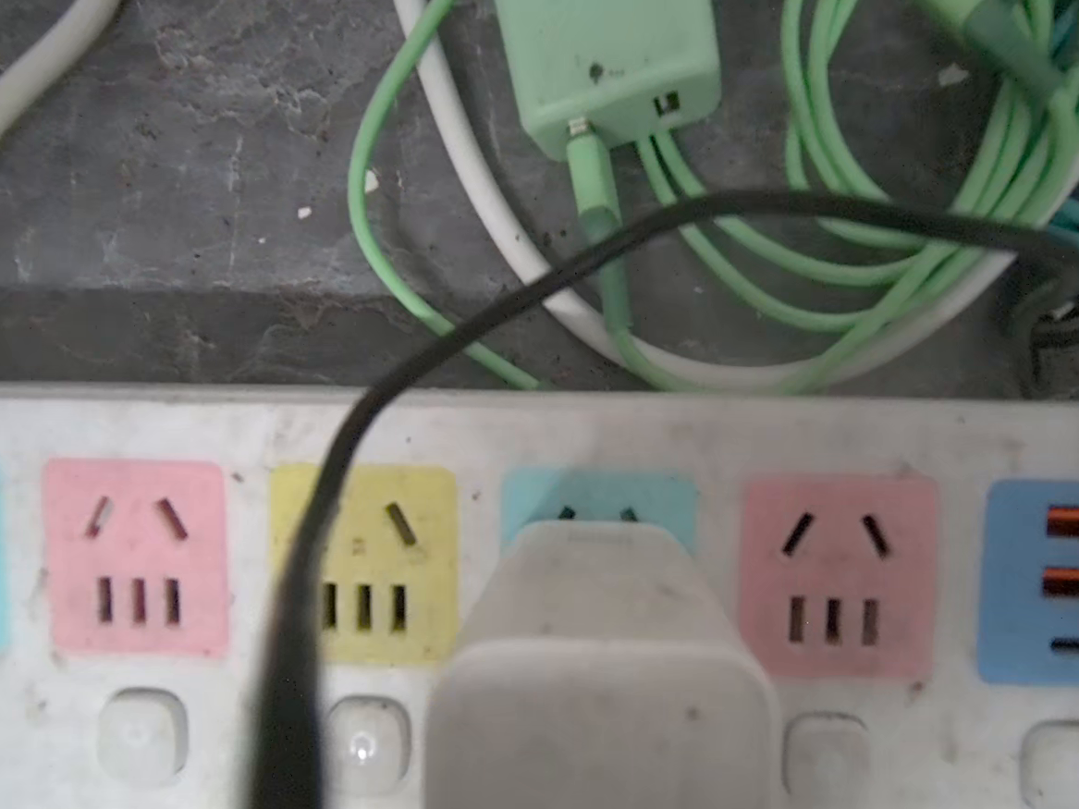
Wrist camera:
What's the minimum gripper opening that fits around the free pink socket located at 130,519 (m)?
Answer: 0.033 metres
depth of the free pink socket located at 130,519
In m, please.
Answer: 0.111 metres
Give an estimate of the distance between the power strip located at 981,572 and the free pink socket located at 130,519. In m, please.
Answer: 0.150 metres
